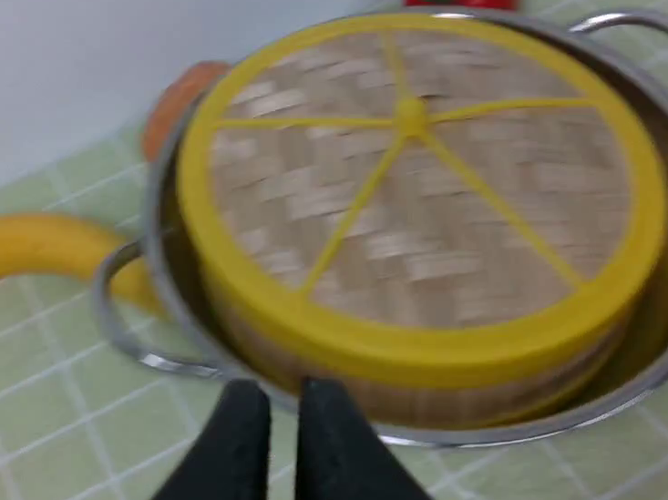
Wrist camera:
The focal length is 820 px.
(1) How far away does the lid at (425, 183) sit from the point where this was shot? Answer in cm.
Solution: Estimated at 34.6 centimeters.
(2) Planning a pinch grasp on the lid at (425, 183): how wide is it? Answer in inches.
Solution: 8.2 inches, roughly.
